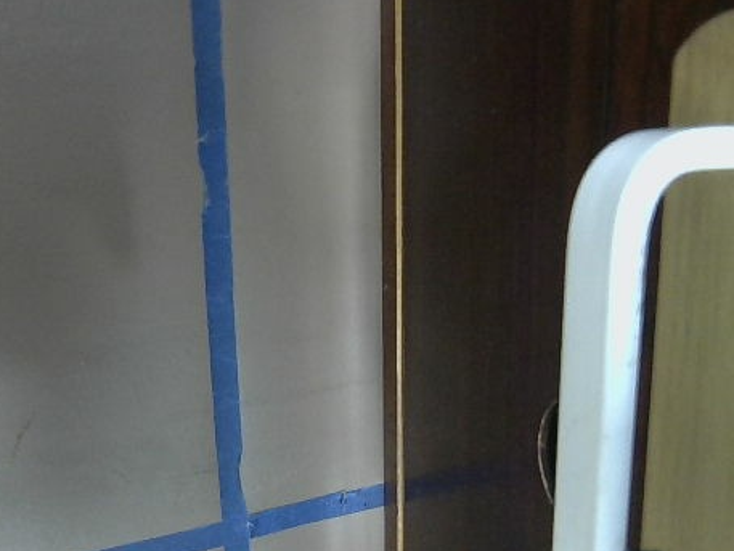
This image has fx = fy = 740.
Operator: how far between the spot at (347, 534) and the spot at (214, 341)
Measure in millimetres. Number only.
Robot: 101
Operator: the spot at (347, 534) or the spot at (460, 336) nearer to camera
Robot: spot at (460, 336)
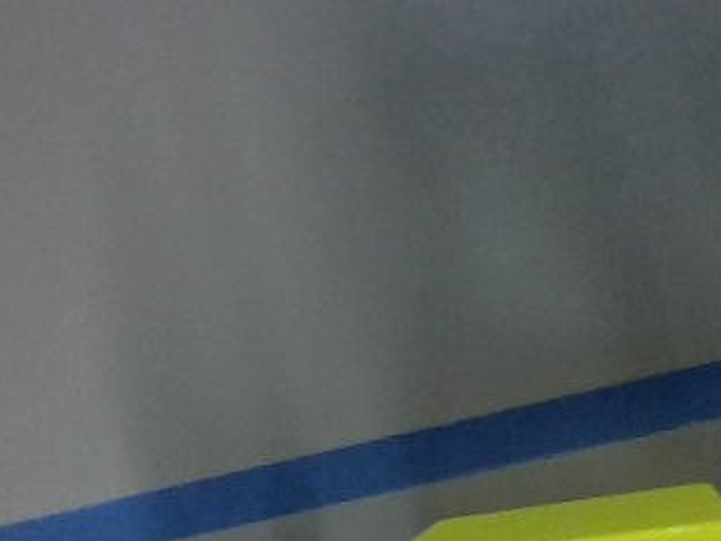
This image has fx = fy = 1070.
Operator: how far between the spot at (369, 54) and the spot at (346, 272)
Measure in millimetres. Number only.
Robot: 40
Operator: the spot at (636, 528) or the spot at (56, 219) nearer to camera
Robot: spot at (636, 528)
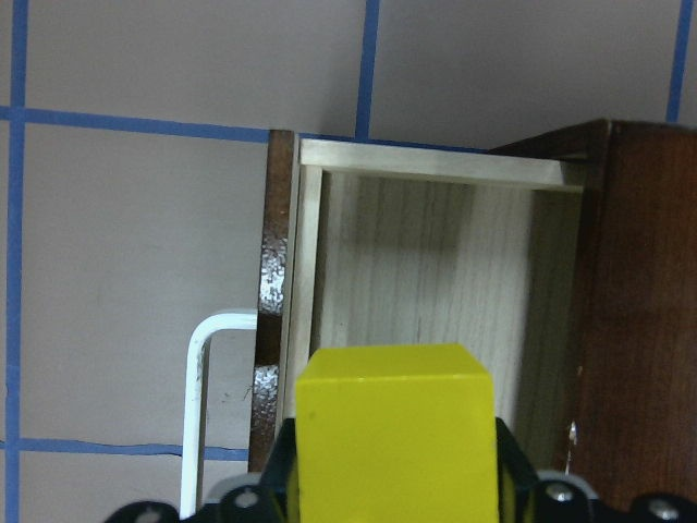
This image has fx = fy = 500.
Operator: how far between the spot at (635, 83) and the spot at (12, 349)
Measure in millimetres. Number only.
Robot: 505
Operator: the spot at (635, 83) or the spot at (284, 446) nearer to camera
Robot: spot at (284, 446)
